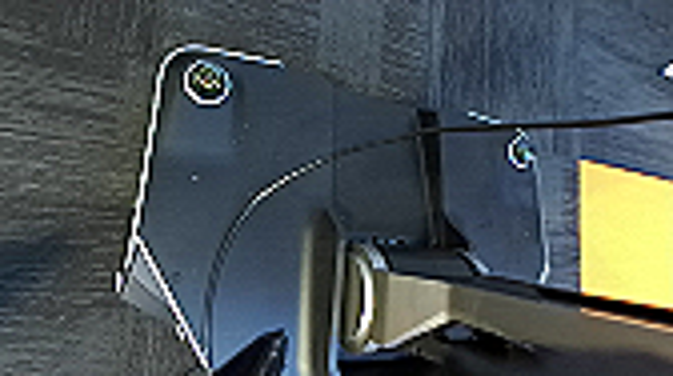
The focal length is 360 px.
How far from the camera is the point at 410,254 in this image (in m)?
0.424

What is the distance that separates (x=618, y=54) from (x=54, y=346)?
1820mm

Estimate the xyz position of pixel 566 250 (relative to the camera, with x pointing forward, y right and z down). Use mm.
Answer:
(1094, 720, 160)

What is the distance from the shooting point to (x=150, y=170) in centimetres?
39.5

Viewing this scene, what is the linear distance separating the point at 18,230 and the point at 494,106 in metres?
1.108

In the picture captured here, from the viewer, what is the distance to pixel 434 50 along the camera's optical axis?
945mm

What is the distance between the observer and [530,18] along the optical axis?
111.5 cm

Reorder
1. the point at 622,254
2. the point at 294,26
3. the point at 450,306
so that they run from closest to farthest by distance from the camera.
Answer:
1. the point at 450,306
2. the point at 294,26
3. the point at 622,254

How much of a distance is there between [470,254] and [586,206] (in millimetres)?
874

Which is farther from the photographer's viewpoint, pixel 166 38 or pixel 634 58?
pixel 634 58

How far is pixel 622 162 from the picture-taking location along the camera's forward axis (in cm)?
124.9

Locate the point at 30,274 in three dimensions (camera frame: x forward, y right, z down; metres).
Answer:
(0.565, -0.478, 0.121)

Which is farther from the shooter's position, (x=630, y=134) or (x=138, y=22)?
(x=630, y=134)

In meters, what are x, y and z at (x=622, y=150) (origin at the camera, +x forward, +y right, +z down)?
(1.255, 1.024, -0.169)

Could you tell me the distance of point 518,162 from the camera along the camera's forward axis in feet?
2.121

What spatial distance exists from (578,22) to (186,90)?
4.481 ft

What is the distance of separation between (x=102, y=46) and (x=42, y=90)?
123 mm

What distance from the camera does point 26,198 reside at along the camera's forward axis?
571 mm

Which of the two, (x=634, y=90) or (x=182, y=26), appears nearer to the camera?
(x=182, y=26)

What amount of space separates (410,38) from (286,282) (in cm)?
74.9

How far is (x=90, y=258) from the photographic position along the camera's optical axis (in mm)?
599

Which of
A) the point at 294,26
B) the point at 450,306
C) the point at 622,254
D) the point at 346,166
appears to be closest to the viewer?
the point at 450,306

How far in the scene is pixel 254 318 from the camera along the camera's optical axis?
406 millimetres
